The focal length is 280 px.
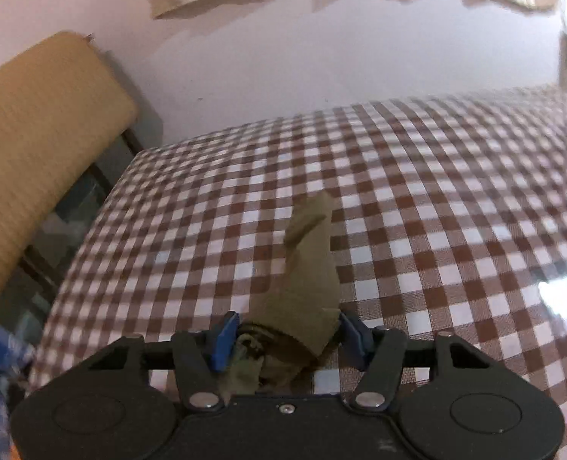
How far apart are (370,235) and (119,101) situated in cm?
79.1

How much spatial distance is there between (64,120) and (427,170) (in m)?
0.769

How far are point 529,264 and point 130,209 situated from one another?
0.410 metres

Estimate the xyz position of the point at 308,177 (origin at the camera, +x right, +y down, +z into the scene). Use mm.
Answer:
(23, -50, 262)

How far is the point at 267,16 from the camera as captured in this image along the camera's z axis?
614mm

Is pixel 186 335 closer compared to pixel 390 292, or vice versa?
pixel 186 335

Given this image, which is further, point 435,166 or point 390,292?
point 435,166

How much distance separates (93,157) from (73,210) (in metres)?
0.153

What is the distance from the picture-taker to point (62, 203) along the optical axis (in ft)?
1.876

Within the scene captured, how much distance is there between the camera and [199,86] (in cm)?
79.4

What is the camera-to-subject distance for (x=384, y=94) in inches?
29.30

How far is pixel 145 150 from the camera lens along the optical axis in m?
0.456

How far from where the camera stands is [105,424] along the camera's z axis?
4.0cm

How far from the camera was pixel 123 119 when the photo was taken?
66.6 cm

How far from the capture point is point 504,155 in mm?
217

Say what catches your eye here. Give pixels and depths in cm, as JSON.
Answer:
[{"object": "bench", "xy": [457, 211], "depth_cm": 19.1}]

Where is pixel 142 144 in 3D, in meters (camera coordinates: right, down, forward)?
(-0.543, -0.339, 0.965)

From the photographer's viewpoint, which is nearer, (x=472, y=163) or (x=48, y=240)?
(x=472, y=163)
